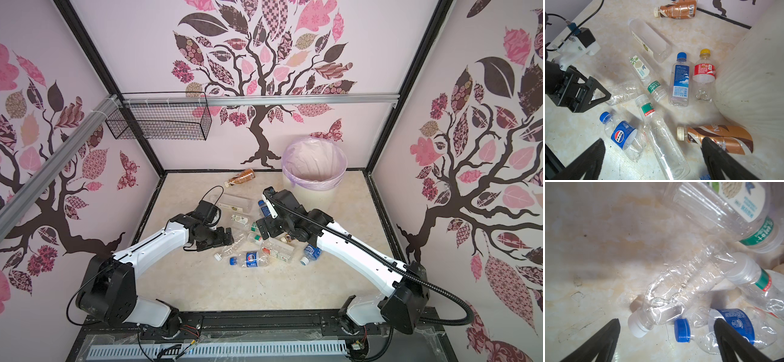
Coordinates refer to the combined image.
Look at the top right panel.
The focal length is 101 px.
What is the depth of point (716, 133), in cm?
23.9
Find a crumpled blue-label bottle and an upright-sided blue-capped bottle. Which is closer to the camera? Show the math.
Crumpled blue-label bottle: at (623, 135), depth ≈ 25.4 cm
Upright-sided blue-capped bottle: at (681, 78), depth ≈ 28.6 cm
Compare the depths: 25.4 < 28.6
Answer: crumpled blue-label bottle
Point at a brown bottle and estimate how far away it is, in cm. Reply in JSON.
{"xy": [719, 138], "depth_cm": 23.3}
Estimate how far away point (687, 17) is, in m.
0.396
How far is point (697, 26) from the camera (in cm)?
40.4
